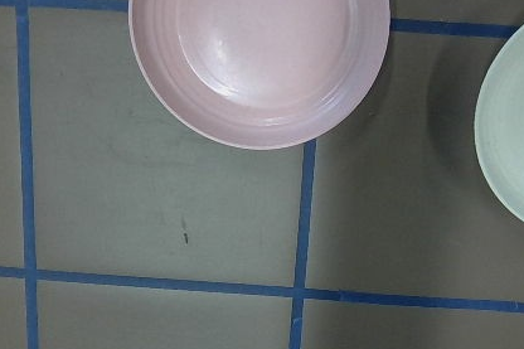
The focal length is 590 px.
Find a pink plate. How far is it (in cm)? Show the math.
Pixel: (260, 13)
Opposite edges: (127, 15), (389, 15)
Span in pixels = 389 - 127 = 262 px
True span ≈ 20.0 cm
Distance = focal length * true span / span in pixels = 590 * 20.0 / 262 = 45.0 cm
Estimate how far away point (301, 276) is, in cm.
51.7
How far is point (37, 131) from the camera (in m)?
0.489
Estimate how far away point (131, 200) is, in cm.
50.4
